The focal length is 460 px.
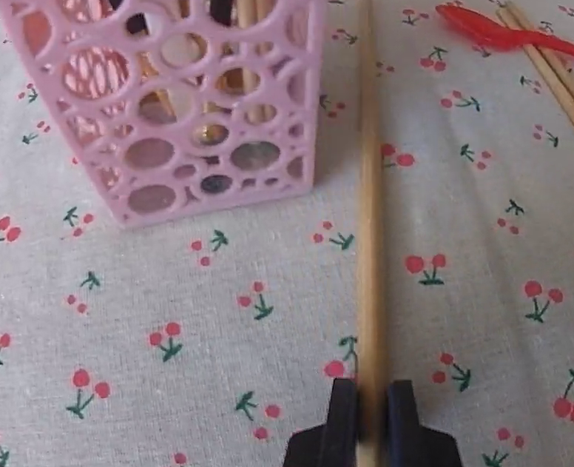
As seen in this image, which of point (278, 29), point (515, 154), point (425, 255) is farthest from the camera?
point (515, 154)

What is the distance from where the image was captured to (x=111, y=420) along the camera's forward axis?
4.75 inches

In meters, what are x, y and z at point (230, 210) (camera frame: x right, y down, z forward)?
(-0.019, -0.008, 0.152)

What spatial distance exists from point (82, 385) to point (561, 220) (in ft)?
0.577

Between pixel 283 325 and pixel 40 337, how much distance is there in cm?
8.2

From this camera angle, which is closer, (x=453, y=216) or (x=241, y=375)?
(x=241, y=375)

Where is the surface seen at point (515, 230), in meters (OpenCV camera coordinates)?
(0.080, -0.002, 0.146)

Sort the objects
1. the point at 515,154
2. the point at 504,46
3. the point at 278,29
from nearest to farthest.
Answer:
the point at 278,29 → the point at 515,154 → the point at 504,46

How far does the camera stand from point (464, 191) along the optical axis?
0.505 feet

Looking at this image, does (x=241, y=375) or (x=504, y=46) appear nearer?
(x=241, y=375)

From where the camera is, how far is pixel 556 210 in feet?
0.492

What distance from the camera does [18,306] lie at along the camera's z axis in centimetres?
13.8

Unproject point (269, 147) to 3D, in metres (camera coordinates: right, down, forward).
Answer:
(-0.006, -0.026, 0.137)

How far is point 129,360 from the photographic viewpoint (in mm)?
129

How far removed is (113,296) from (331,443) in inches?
3.46

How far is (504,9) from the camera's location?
0.212 meters

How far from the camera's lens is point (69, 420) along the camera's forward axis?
12.0 cm

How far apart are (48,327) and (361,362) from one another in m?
0.102

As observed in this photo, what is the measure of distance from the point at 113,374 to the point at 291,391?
5.5 centimetres

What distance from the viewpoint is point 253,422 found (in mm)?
120

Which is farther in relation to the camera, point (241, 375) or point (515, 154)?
point (515, 154)

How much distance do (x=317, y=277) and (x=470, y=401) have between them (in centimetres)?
6.0

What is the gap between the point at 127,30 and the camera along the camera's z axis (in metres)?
0.084
